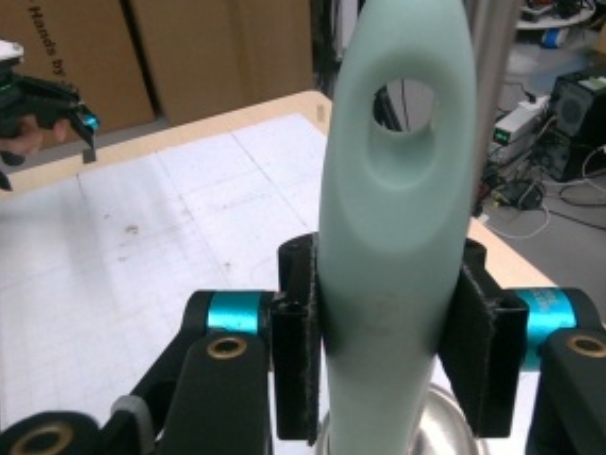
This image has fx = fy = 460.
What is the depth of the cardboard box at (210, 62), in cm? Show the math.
Physical span ≈ 79.9 cm
Edges: (145, 62), (309, 62)
Span in pixels = 309 − 145 = 164 px
Depth = focal length × physical span / span in pixels = 460 × 79.9 / 164 = 224.1 cm
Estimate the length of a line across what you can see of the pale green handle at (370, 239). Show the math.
Physical span ≈ 2.4 cm
Edges: (320, 233), (460, 250)
Span in pixels = √((460 − 320)² + (250 − 233)²) = 141 px
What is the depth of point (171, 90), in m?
2.039
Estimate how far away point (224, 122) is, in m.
0.848
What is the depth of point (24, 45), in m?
1.761
